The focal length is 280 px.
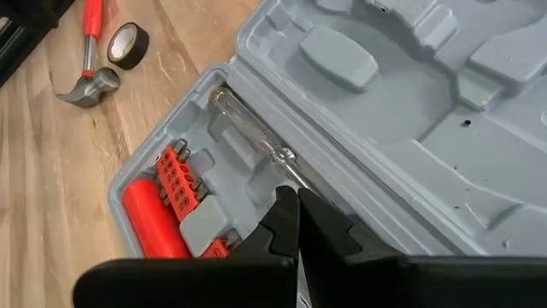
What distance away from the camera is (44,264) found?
242 mm

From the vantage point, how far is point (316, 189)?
137 millimetres

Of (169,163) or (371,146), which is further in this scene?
(169,163)

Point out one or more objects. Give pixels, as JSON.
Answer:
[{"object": "clear-handled screwdriver", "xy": [255, 140]}]

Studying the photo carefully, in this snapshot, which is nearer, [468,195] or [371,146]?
[468,195]

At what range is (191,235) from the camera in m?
0.161

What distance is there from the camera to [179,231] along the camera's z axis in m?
0.172

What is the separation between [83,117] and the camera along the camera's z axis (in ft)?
0.912

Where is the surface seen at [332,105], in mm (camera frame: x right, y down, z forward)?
(33, -27, 154)

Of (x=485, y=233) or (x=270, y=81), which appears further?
(x=270, y=81)

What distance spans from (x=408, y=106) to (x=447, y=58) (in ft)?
0.092

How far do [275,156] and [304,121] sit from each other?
2.5 cm

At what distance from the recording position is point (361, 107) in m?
0.147

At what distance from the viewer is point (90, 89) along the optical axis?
0.258 metres

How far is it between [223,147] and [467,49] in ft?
0.459

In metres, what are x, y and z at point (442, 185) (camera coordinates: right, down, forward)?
(0.073, 0.013, 0.119)

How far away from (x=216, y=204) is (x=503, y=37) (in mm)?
161

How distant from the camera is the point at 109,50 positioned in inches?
10.46
